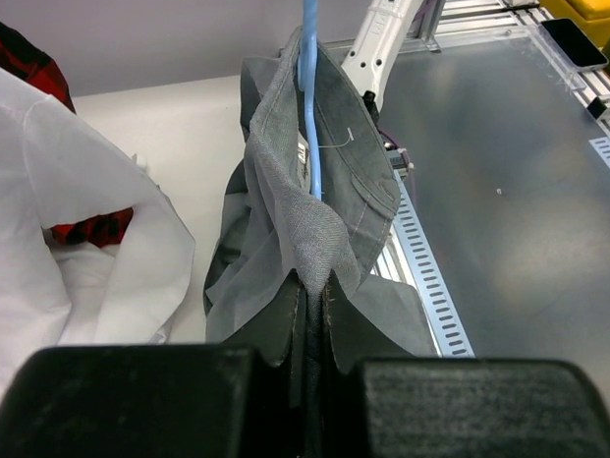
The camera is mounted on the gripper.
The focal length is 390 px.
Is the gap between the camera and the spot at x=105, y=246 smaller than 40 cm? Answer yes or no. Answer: no
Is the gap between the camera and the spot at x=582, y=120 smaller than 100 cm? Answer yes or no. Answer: yes
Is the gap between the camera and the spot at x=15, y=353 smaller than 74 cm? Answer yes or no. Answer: yes
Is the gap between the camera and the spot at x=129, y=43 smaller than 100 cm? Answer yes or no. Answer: yes
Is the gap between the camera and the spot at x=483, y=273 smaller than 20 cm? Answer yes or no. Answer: no
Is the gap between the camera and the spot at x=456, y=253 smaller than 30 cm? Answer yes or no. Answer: no
